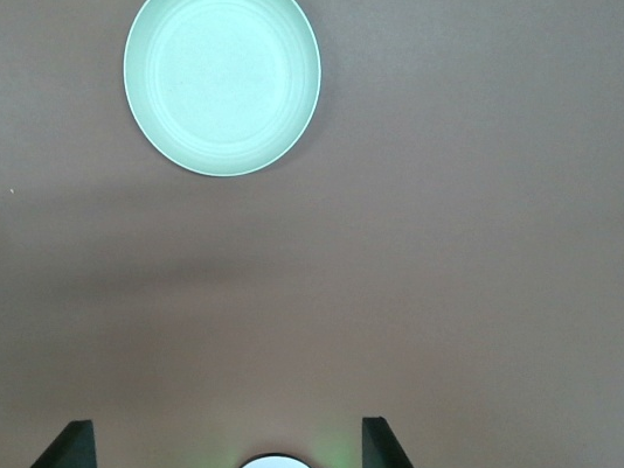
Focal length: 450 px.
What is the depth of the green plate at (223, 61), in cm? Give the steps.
True size ~ 22.2 cm
Edges: (124, 77), (319, 77)
Size in pixels = 319 - 124 = 195 px
Depth = focal length * true size / size in pixels = 450 * 22.2 / 195 = 51.2 cm
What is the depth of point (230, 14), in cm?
50.6
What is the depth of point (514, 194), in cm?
57.1
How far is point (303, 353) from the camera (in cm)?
65.2
